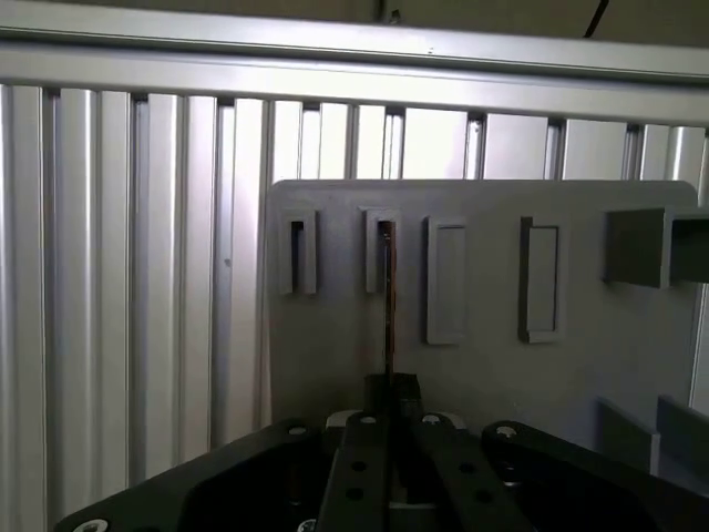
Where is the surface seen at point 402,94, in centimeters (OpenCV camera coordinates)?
(2.2, -8.2, 20.5)

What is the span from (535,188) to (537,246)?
0.028 meters

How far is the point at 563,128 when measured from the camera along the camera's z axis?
8.28 inches

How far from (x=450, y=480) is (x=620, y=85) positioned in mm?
214

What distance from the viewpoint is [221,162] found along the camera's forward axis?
20.5 cm

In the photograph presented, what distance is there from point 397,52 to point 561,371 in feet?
0.560

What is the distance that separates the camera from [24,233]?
0.665ft

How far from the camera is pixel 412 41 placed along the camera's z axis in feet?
0.663

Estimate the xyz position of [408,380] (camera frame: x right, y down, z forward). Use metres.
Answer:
(0.018, 0.038, 0.152)

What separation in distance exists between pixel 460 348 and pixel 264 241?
0.348 ft

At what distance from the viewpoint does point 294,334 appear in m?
0.204

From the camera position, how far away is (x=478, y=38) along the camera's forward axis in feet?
0.667

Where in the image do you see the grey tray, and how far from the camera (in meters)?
(334, 334), 0.204 meters

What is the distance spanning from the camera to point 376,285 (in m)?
0.197

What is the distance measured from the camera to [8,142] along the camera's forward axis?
19.9 cm
